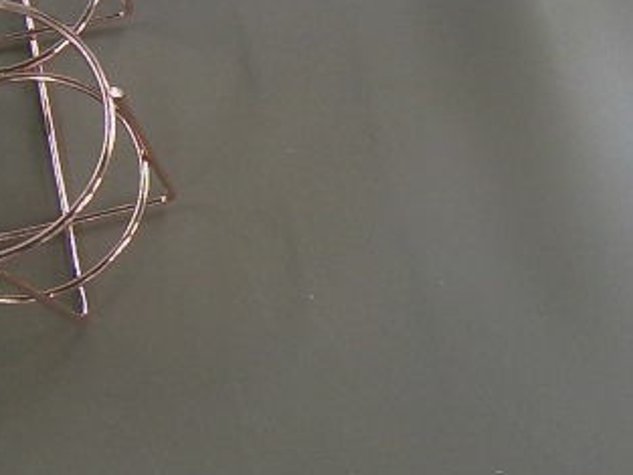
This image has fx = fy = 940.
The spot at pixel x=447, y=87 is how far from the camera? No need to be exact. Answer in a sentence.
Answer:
That's 0.43 metres.
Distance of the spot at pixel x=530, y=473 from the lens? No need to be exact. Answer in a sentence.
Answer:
It's about 0.39 metres away.
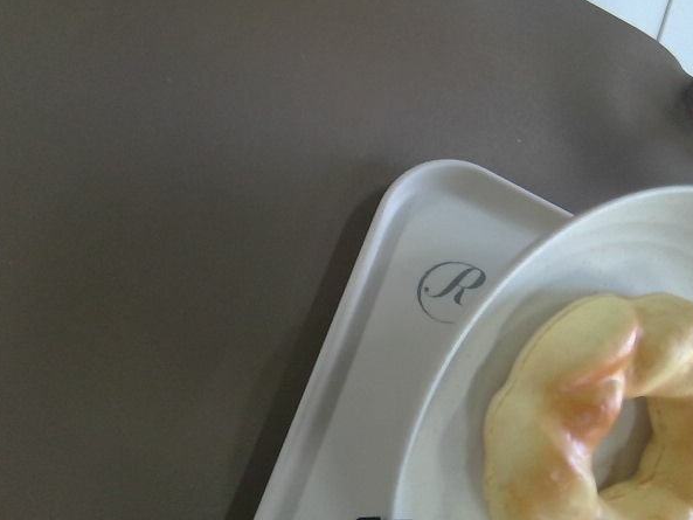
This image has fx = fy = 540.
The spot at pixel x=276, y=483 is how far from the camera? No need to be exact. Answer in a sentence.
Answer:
That's 0.20 metres.
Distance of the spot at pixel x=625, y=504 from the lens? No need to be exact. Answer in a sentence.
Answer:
It's about 0.20 metres away.
